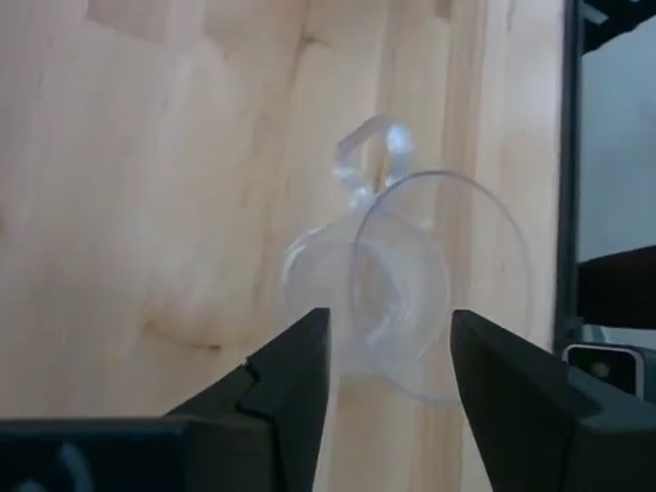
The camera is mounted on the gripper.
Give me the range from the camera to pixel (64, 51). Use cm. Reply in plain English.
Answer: The depth is 19.3 centimetres.
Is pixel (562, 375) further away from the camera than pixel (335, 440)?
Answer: Nope
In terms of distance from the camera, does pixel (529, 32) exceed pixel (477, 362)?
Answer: Yep
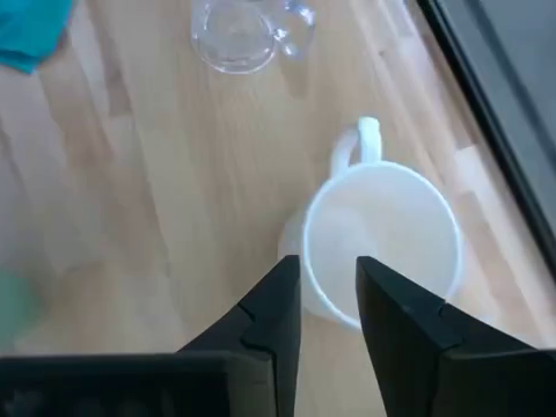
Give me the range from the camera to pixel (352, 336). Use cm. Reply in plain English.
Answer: The depth is 41.3 centimetres.
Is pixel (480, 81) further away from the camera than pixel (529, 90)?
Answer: Nope
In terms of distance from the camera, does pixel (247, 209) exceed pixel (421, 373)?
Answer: Yep
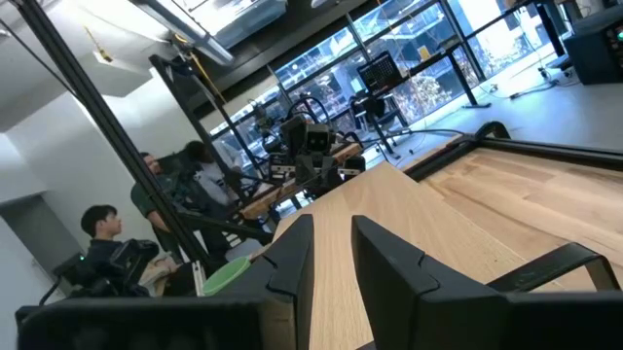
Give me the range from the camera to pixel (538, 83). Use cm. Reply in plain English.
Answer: The depth is 385.4 centimetres.
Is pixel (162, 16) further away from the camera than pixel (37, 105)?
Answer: Nope
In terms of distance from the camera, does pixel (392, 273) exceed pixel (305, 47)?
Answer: Nope
